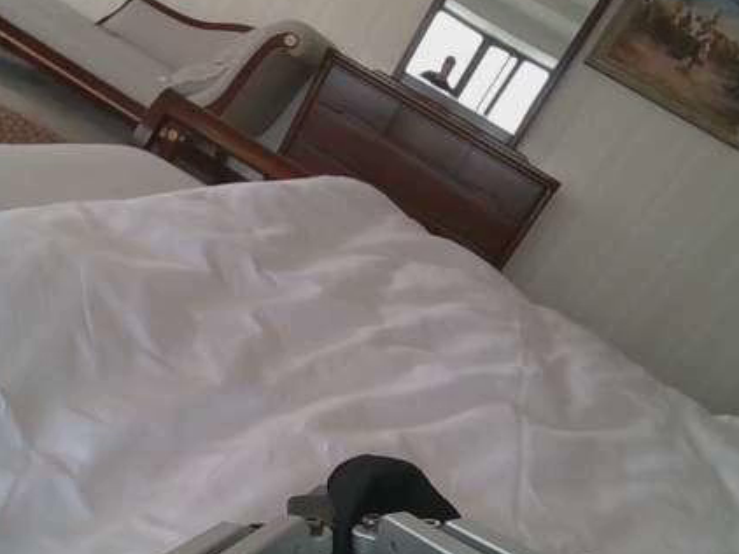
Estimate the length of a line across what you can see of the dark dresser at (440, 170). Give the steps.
True size ≈ 111.0 cm
Endpoints: (304, 101), (535, 219)
Size in pixels = √((535 − 304)² + (219 − 101)²) = 259 px
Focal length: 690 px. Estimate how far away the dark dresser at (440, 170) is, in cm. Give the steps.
Depth = focal length × true size / size in pixels = 690 × 111.0 / 259 = 295.7 cm
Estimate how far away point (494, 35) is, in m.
3.13
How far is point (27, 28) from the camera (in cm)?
291.4
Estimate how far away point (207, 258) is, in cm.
62.3
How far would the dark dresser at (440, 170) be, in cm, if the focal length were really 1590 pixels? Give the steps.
Depth = focal length × true size / size in pixels = 1590 × 111.0 / 259 = 681.4 cm
